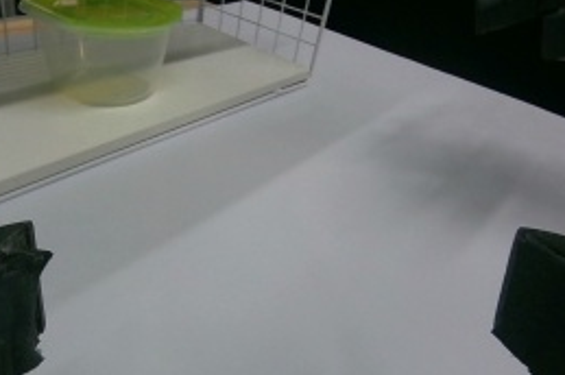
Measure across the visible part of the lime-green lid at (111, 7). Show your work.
Real size ≈ 10.8 cm
Endpoints: (20, 3), (179, 11)
Size in the image = √((179 − 20)² + (11 − 3)²) = 159 px
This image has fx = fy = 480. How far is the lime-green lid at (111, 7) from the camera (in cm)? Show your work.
Depth = focal length × real size / size in the image = 480 × 10.8 / 159 = 32.6 cm
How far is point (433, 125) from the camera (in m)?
0.445
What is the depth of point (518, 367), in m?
0.229
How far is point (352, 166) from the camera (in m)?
0.360
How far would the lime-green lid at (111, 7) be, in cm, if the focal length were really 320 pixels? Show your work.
Depth = focal length × real size / size in the image = 320 × 10.8 / 159 = 21.7 cm
